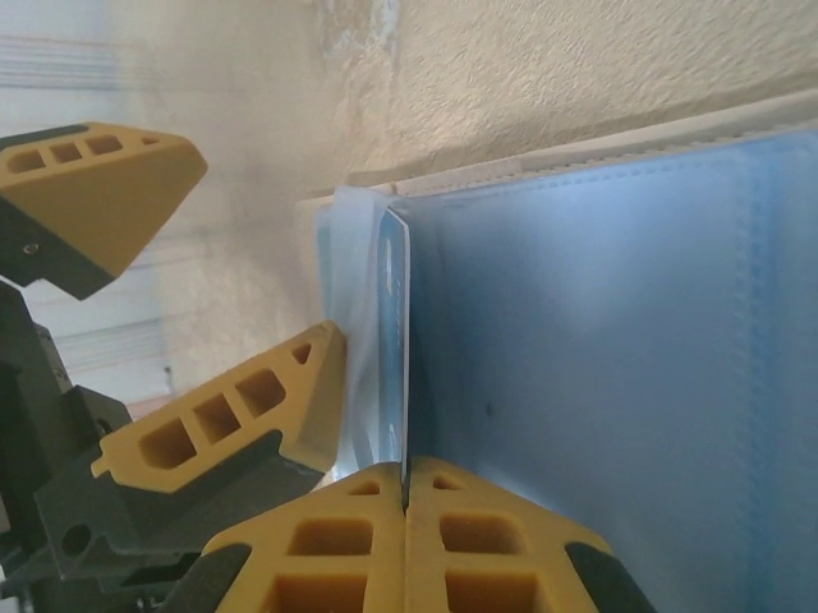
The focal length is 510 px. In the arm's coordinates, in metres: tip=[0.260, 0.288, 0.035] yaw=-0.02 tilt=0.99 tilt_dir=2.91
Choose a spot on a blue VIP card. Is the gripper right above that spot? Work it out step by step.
Blue VIP card: pixel (393, 236)
Spot straight below the gripper: (491, 450)
Error right in the image ≈ -0.034 m
Error up in the image ≈ 0.040 m
Image right, in the arm's axes = (cos(yaw), sin(yaw)) = (cos(-0.02), sin(-0.02)) = (1.000, -0.020)
Image up, in the arm's axes = (-sin(yaw), cos(yaw)) = (0.020, 1.000)
Move = error right · image right + error up · image up = -0.034 · (1.000, -0.020) + 0.040 · (0.020, 1.000) = (-0.033, 0.041) m
Target = tip + move = (0.260, 0.288) + (-0.033, 0.041) = (0.227, 0.329) m
Distance to move = √((-0.033)² + 0.041²) = 0.053 m
Lined up (within 0.02 m)? 0.053 ≥ 0.02, so no
